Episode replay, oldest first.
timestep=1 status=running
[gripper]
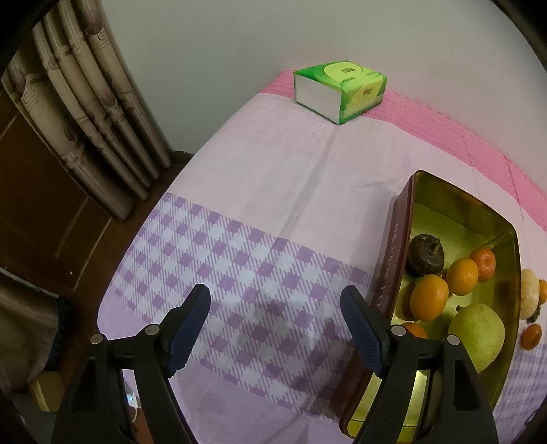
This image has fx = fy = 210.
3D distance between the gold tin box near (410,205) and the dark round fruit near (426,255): 47 millimetres
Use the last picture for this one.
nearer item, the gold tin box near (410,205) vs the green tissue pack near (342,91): the gold tin box
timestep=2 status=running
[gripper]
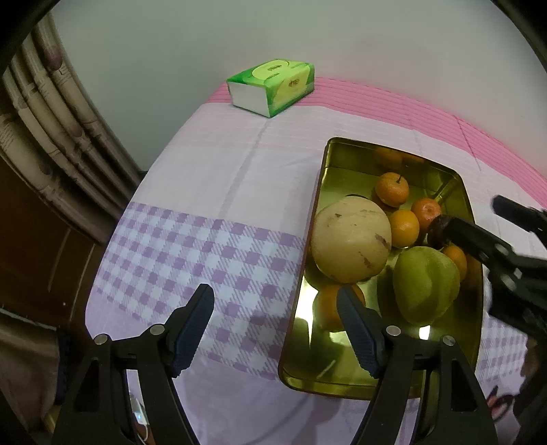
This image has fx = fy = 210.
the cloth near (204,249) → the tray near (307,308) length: 115 millimetres
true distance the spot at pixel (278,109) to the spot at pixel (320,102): 80 millimetres
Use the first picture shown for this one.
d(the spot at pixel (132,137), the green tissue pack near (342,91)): 841 millimetres
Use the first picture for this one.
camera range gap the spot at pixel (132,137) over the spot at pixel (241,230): 467 millimetres
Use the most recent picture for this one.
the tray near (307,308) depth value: 171 millimetres
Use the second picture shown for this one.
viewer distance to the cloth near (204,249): 205 millimetres
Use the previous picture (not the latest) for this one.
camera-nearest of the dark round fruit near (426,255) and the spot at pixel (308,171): the dark round fruit near (426,255)
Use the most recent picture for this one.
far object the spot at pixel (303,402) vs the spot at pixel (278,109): the spot at pixel (278,109)
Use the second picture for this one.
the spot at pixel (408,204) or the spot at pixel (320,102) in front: the spot at pixel (408,204)
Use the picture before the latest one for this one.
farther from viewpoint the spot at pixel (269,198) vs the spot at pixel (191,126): the spot at pixel (191,126)
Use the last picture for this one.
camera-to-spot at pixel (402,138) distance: 260 millimetres
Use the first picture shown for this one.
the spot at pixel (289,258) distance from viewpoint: 181 millimetres
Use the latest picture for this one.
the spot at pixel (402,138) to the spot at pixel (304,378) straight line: 339 millimetres
